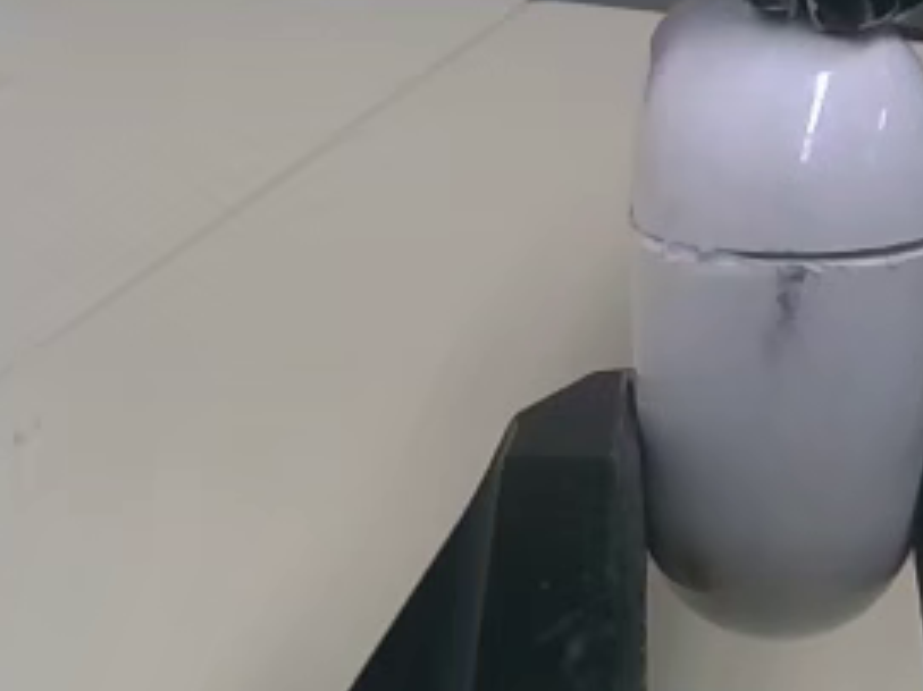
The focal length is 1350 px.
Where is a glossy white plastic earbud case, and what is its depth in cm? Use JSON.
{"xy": [791, 141], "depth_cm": 7.7}
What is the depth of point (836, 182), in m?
0.077
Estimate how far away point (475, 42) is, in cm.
54.5
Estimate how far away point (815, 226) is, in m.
0.077
